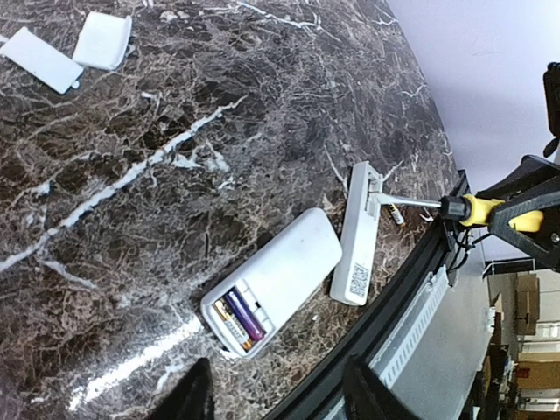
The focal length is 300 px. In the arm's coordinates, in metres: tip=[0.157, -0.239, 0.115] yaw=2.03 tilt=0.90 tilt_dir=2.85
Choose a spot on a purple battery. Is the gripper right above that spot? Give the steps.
Purple battery: pixel (234, 297)
Spot straight below the gripper: (167, 323)
Error right in the picture ~ 0.040 m
Error up in the picture ~ 0.016 m
Picture right, in the arm's axes = (cos(yaw), sin(yaw)) = (cos(2.03), sin(2.03)) = (-0.443, 0.896)
Picture up, in the arm's axes = (-sin(yaw), cos(yaw)) = (-0.896, -0.443)
Move = error right * picture right + error up * picture up = 0.040 * (-0.443, 0.896) + 0.016 * (-0.896, -0.443) = (-0.032, 0.029) m
New position = tip + move = (0.157, -0.239) + (-0.032, 0.029) = (0.125, -0.210) m
Length of the move = sqrt((-0.032)**2 + 0.029**2) = 0.043 m
Lined up (within 0.02 m)? 0.043 >= 0.02, so no
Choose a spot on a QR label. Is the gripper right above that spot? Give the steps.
QR label: pixel (360, 276)
Spot straight below the gripper: (167, 323)
Error right in the picture ~ 0.174 m
Error up in the picture ~ 0.025 m
Picture right, in the arm's axes = (cos(yaw), sin(yaw)) = (cos(2.03), sin(2.03)) = (-0.443, 0.896)
Picture up, in the arm's axes = (-sin(yaw), cos(yaw)) = (-0.896, -0.443)
Move = error right * picture right + error up * picture up = 0.174 * (-0.443, 0.896) + 0.025 * (-0.896, -0.443) = (-0.099, 0.145) m
New position = tip + move = (0.157, -0.239) + (-0.099, 0.145) = (0.058, -0.094) m
Length of the move = sqrt((-0.099)**2 + 0.145**2) = 0.176 m
Lined up (within 0.02 m)? 0.176 >= 0.02, so no
